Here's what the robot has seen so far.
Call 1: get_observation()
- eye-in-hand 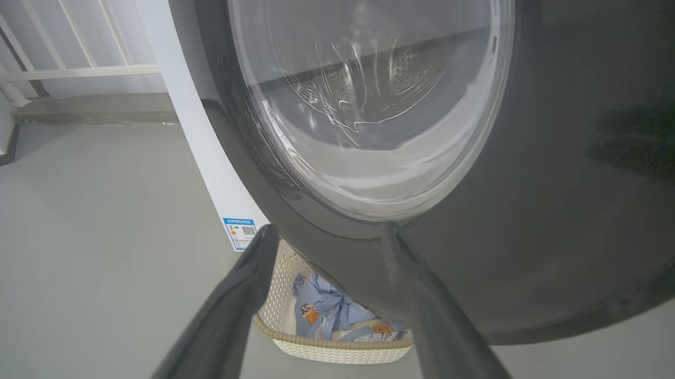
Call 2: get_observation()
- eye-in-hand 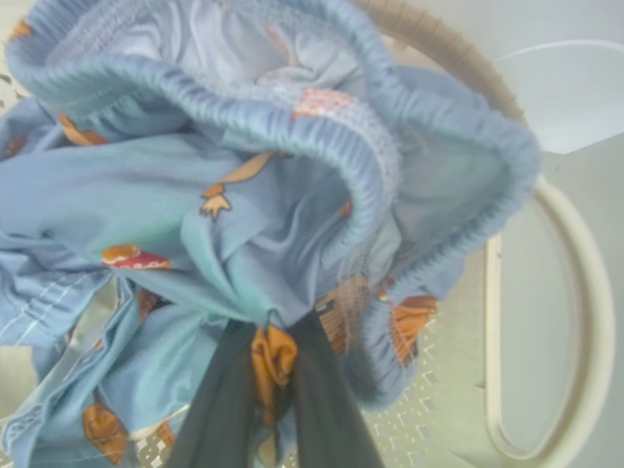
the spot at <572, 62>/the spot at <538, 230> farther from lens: spot at <538, 230>
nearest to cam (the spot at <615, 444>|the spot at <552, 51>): spot at <552, 51>
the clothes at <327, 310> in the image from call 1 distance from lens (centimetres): 45.0
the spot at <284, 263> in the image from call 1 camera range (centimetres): 50.8
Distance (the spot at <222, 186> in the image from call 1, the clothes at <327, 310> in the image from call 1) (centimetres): 29.3
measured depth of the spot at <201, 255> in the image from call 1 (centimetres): 61.8
